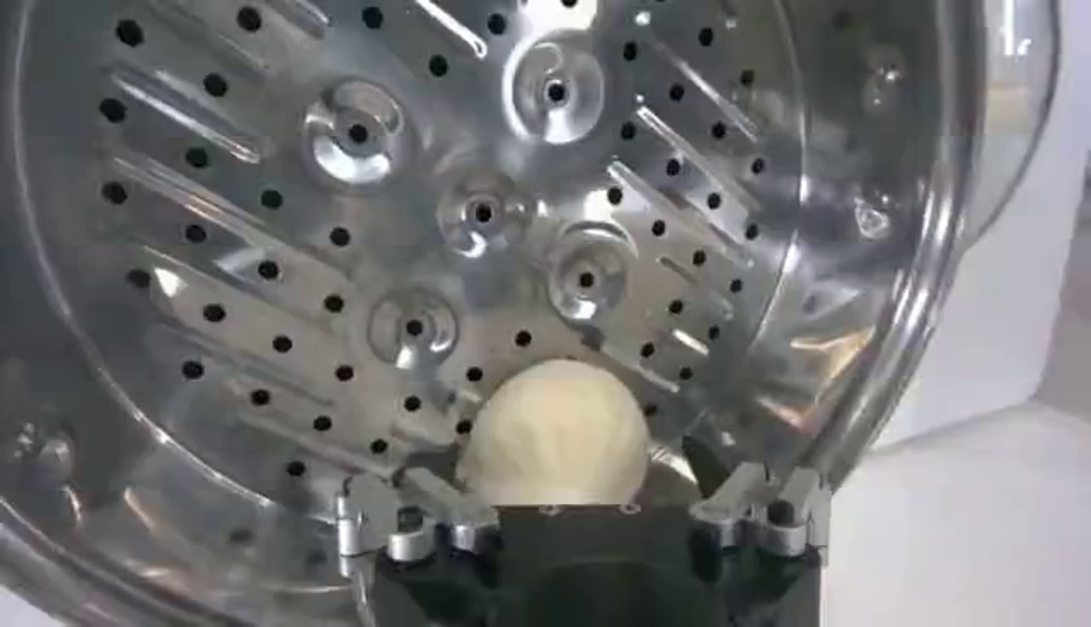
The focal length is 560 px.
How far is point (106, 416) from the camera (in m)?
0.18
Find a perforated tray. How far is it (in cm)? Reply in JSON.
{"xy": [427, 239], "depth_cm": 20.6}
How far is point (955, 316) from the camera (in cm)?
50.6
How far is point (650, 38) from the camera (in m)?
0.21
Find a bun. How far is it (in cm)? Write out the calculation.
Pixel: (554, 447)
Opposite edges: (473, 433), (648, 433)
Apparent span = 648 - 473 = 175 px
True span: about 7.0 cm
Depth = focal length * true span / apparent span = 560 * 7.0 / 175 = 22.4 cm
